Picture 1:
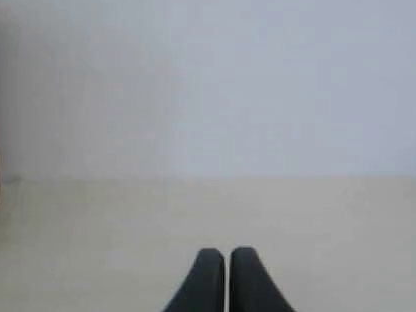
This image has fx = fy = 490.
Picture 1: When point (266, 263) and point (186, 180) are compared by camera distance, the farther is point (186, 180).
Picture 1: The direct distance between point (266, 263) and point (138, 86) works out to 279mm.
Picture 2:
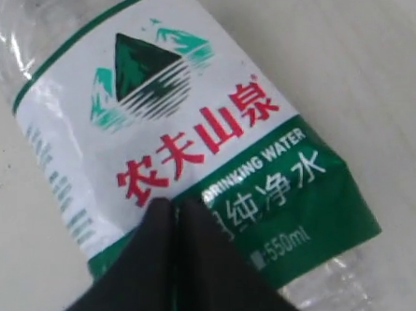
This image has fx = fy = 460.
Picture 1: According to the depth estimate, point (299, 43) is 622mm from the camera.
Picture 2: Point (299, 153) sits 111mm from the camera.
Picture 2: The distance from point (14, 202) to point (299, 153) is 121mm.
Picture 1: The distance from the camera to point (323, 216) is 617mm.
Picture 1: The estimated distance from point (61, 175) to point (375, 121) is 437mm.
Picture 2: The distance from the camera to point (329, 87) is 136mm.
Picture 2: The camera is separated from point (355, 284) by 138mm.
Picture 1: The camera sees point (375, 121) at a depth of 670mm.
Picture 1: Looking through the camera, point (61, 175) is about 688mm away.
